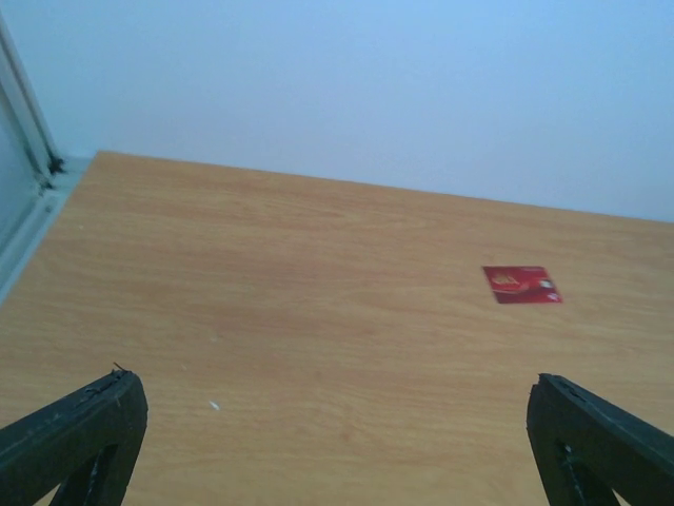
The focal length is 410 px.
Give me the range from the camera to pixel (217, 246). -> Approx. 17 inches
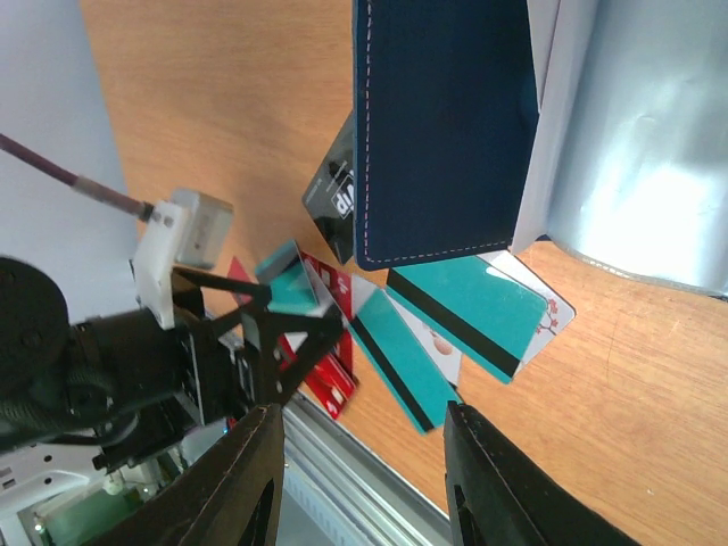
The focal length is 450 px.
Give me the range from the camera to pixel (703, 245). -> Approx. 5 inches
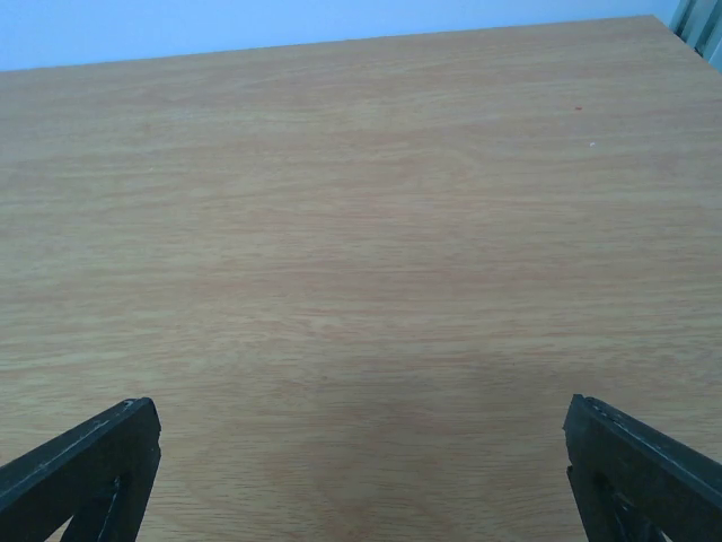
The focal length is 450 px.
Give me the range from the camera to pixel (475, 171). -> Approx. 10 inches
